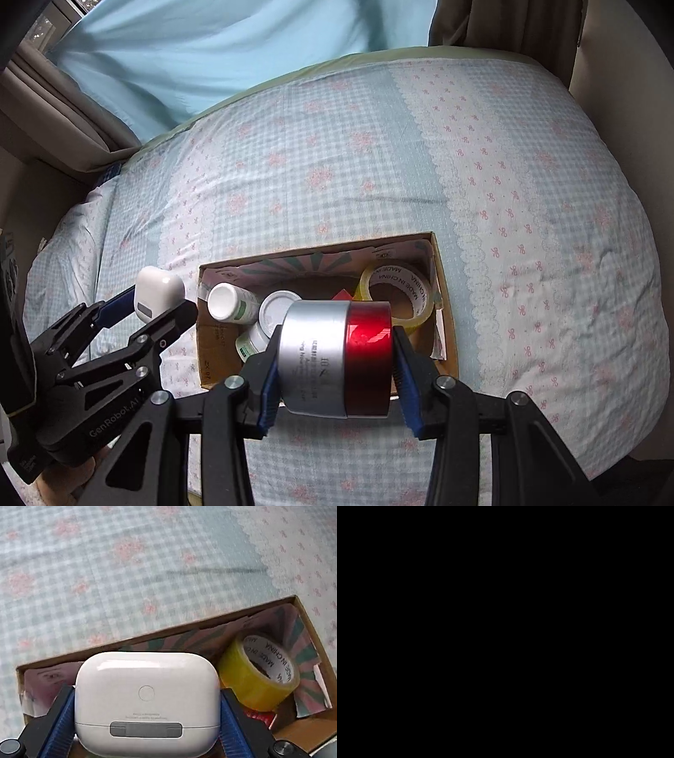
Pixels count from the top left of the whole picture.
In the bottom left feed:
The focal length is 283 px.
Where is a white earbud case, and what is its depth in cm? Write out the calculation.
Position in the image: (145, 704)
Opposite edges: (74, 705), (220, 707)
Size in pixels = √((220 - 74)² + (707 - 705)²) = 146 px
True size ≈ 5.5 cm
Distance from the camera = focal length · true size / size in pixels = 283 · 5.5 / 146 = 10.7 cm
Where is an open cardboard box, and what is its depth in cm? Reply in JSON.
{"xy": [314, 641], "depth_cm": 27.8}
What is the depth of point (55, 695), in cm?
30.5
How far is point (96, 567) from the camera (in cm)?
39.7
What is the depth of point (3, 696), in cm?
31.9
